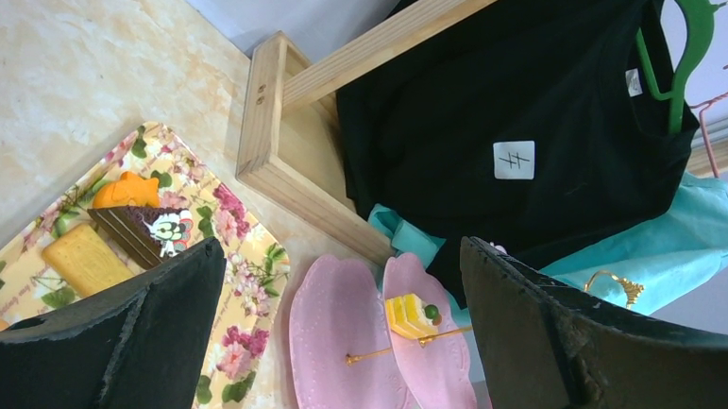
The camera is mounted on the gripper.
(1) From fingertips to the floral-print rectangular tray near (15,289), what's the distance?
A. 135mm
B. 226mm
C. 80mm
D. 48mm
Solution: B. 226mm
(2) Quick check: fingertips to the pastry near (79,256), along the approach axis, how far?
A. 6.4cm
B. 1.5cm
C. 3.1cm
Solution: A. 6.4cm
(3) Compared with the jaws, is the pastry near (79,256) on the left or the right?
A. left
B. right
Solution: A. left
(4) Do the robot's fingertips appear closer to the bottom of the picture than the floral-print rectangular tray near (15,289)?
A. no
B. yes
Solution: A. no
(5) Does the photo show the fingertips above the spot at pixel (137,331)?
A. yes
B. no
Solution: A. yes
